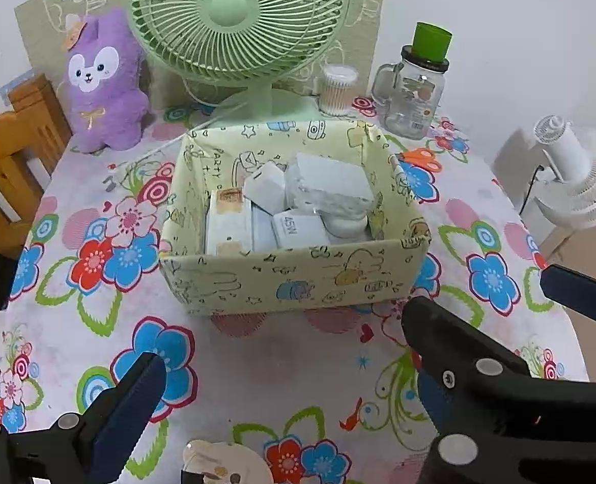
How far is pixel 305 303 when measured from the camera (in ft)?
0.857

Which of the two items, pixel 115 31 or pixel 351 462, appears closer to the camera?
pixel 351 462

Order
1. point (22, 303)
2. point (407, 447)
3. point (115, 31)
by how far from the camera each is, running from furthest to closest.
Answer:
point (115, 31)
point (22, 303)
point (407, 447)

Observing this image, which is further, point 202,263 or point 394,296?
point 394,296

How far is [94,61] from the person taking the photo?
31.6cm

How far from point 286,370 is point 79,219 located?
0.319 m

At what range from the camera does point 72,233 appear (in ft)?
1.052

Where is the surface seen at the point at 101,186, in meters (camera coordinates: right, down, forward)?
(-0.272, -0.083, 0.369)

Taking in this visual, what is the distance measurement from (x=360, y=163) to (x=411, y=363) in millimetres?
213

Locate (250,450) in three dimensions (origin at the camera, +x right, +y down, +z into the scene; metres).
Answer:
(-0.037, 0.161, 0.202)

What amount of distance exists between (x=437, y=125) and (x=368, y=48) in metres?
0.187

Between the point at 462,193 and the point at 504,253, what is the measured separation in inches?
4.18

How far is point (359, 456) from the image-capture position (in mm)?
208

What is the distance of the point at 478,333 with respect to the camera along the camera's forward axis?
0.075 m

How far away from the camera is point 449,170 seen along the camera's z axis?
0.428m

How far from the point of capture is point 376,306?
29.2 centimetres

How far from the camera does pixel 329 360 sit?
25.8cm

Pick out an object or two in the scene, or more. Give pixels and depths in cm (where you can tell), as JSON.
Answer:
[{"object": "green desk fan", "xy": [240, 8], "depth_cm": 21.4}, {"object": "white fan", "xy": [576, 171]}, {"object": "purple plush", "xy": [104, 85], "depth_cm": 33.6}, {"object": "pale yellow cartoon-print box", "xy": [286, 279], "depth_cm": 22.3}, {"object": "cotton-swab jar", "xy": [337, 89], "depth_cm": 44.6}, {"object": "green cup", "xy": [432, 44], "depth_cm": 33.6}]
